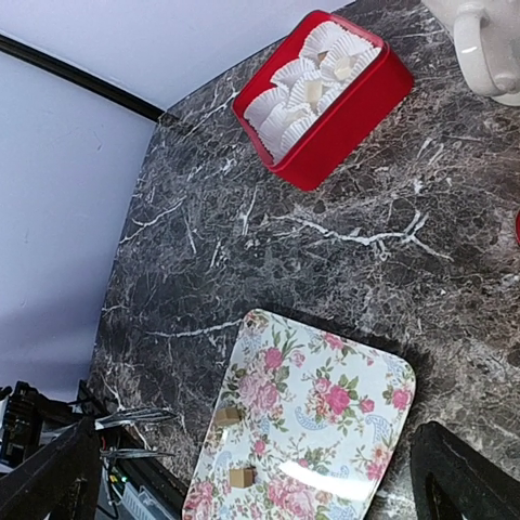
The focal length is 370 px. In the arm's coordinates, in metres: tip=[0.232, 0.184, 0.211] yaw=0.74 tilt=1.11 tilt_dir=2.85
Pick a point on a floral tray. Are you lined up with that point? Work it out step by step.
Floral tray: pixel (321, 400)
Spot straight below the gripper: (462, 415)
Gap right in the picture ≈ -0.127 m
Gap up in the picture ≈ 0.025 m
Picture right, in the arm's axes = (cos(yaw), sin(yaw)) = (cos(0.74), sin(0.74)) = (0.738, 0.674)
Picture up, in the arm's axes = (-sin(yaw), cos(yaw)) = (-0.674, 0.738)
Move = gap right × picture right + gap up × picture up = -0.127 × (0.738, 0.674) + 0.025 × (-0.674, 0.738) = (-0.111, -0.067) m
Target = tip + move = (0.232, 0.184) + (-0.111, -0.067) = (0.121, 0.117) m
Length of the move = √((-0.111)² + (-0.067)²) = 0.130 m
Lined up (within 0.02 m)? 0.130 ≥ 0.02, so no
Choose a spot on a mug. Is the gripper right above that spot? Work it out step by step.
Mug: pixel (501, 38)
Spot straight below the gripper: (462, 415)
Gap right in the picture ≈ 0.118 m
Gap up in the picture ≈ 0.216 m
Picture right, in the arm's axes = (cos(yaw), sin(yaw)) = (cos(0.74), sin(0.74)) = (0.738, 0.674)
Picture up, in the arm's axes = (-sin(yaw), cos(yaw)) = (-0.674, 0.738)
Move = gap right × picture right + gap up × picture up = 0.118 × (0.738, 0.674) + 0.216 × (-0.674, 0.738) = (-0.059, 0.239) m
Target = tip + move = (0.232, 0.184) + (-0.059, 0.239) = (0.173, 0.423) m
Length of the move = √((-0.059)² + 0.239²) = 0.246 m
Lined up (within 0.02 m)? 0.246 ≥ 0.02, so no
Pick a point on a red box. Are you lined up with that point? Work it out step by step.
Red box: pixel (386, 81)
Spot straight below the gripper: (462, 415)
Gap right in the picture ≈ 0.008 m, ignoring height (the point only appears left of the landing spot because of the viewpoint)
Gap up in the picture ≈ 0.303 m
Picture right, in the arm's axes = (cos(yaw), sin(yaw)) = (cos(0.74), sin(0.74)) = (0.738, 0.674)
Picture up, in the arm's axes = (-sin(yaw), cos(yaw)) = (-0.674, 0.738)
Move = gap right × picture right + gap up × picture up = 0.008 × (0.738, 0.674) + 0.303 × (-0.674, 0.738) = (-0.198, 0.229) m
Target = tip + move = (0.232, 0.184) + (-0.198, 0.229) = (0.034, 0.413) m
Length of the move = √((-0.198)² + 0.229²) = 0.303 m
Lined up (within 0.02 m)? 0.303 ≥ 0.02, so no
